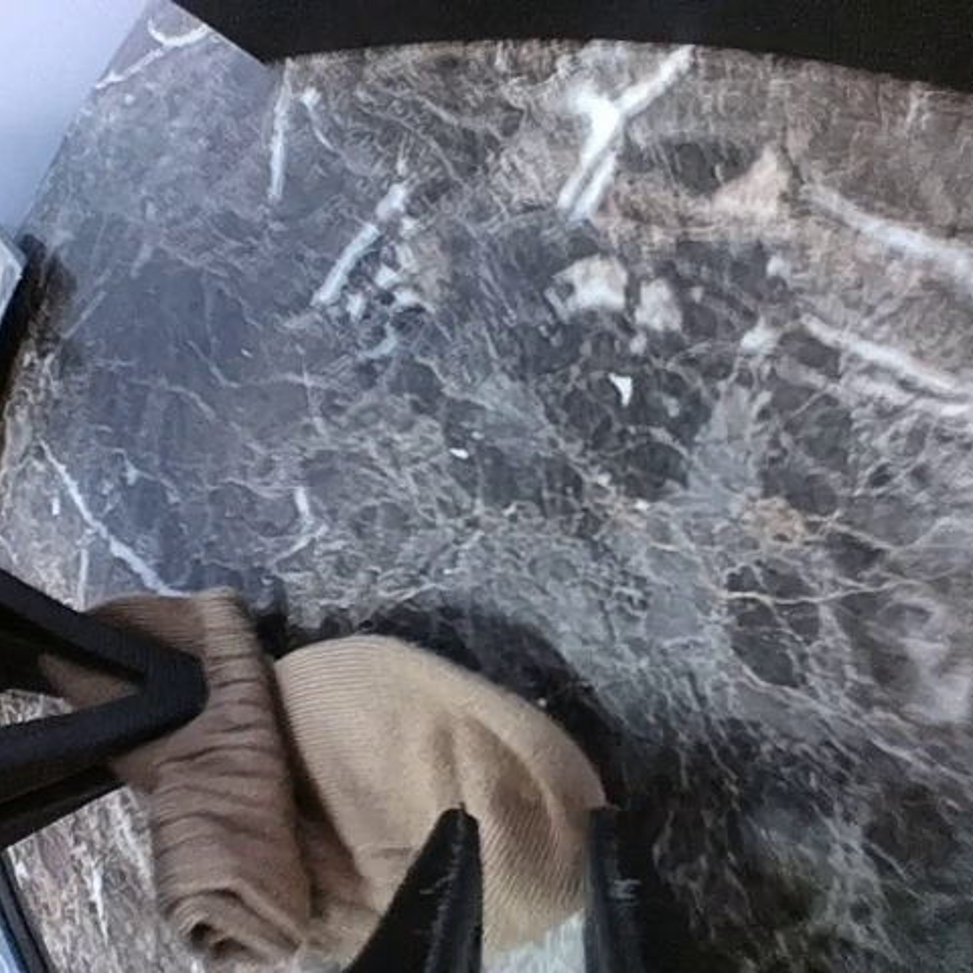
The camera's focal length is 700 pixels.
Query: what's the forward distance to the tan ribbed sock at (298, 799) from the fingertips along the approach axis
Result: 2.5 centimetres
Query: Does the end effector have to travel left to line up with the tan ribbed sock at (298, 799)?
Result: Yes
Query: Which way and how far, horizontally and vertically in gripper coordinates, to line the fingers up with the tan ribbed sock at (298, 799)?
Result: 4.8 centimetres to the left; 2.5 centimetres down
